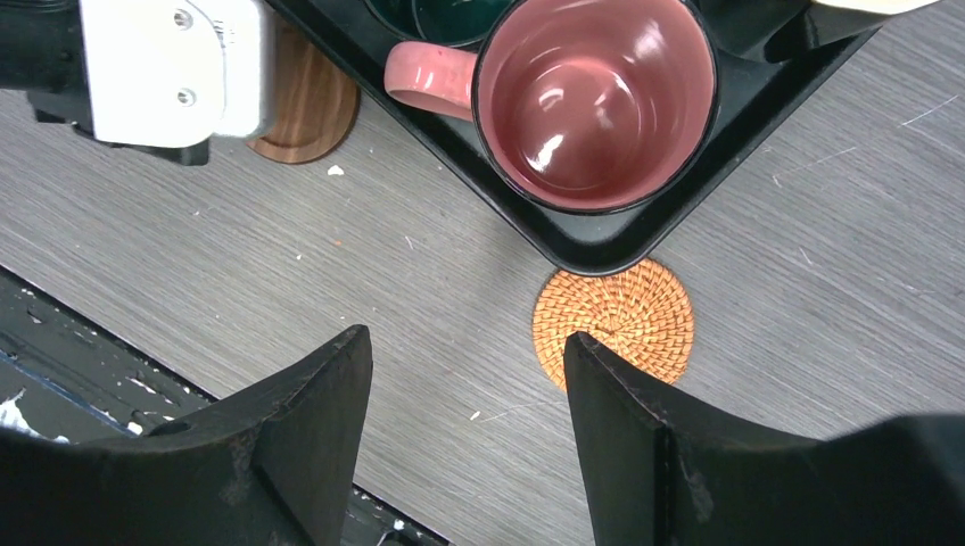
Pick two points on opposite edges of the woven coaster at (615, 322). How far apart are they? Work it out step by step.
Actual size ≈ 9.8 cm
Edge pixels: (531, 329), (694, 319)
Apparent size = sqrt((694 - 531)^2 + (329 - 319)^2) = 163 px
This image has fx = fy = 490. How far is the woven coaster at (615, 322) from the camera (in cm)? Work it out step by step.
Distance from the camera = focal length * actual size / apparent size = 490 * 9.8 / 163 = 29.5 cm
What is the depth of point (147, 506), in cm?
5.2
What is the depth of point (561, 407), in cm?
32.5
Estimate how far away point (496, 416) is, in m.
0.332
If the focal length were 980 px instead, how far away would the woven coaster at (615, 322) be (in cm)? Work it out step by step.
Distance from the camera = focal length * actual size / apparent size = 980 * 9.8 / 163 = 58.9 cm
